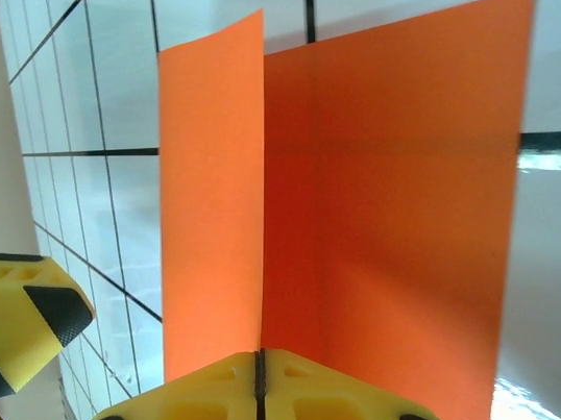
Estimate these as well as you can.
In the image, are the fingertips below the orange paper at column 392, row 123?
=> yes
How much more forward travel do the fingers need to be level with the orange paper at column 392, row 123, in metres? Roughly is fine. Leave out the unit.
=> 0.03
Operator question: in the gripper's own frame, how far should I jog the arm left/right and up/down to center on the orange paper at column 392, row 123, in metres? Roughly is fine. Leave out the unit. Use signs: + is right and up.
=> [+0.03, +0.05]
